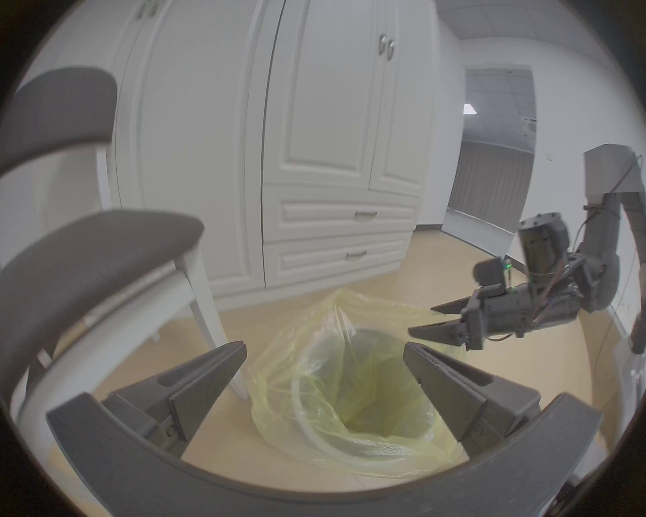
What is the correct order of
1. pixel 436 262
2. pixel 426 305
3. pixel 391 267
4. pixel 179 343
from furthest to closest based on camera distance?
1. pixel 436 262
2. pixel 391 267
3. pixel 426 305
4. pixel 179 343

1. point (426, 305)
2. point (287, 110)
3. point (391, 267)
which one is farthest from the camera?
point (391, 267)

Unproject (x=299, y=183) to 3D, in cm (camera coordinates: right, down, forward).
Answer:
(-7.0, -23.0, 50.4)

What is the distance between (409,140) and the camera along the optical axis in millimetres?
618

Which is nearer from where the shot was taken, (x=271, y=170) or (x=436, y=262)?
(x=271, y=170)

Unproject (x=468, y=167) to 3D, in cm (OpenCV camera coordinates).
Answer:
(529.2, -334.8, 472.5)

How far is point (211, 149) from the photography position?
348 millimetres

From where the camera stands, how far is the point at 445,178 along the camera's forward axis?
1770mm

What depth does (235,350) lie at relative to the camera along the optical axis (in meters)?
0.079

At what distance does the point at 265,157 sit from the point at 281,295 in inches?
19.72

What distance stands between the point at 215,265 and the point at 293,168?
37.9 centimetres

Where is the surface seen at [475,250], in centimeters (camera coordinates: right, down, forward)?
(178.4, -9.9, 162.6)

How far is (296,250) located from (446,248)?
1.611m

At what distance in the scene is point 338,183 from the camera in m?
0.565

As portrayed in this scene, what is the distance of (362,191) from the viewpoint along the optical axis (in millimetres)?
622

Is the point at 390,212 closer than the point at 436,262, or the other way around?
the point at 390,212

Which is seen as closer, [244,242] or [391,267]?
[244,242]

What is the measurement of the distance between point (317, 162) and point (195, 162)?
34.5 cm

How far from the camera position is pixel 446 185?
1.851m

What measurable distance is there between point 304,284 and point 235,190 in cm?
43.9

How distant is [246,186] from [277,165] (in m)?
0.106

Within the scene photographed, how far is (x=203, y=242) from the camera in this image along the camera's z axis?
1.457ft

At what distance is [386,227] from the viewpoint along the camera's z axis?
0.771m
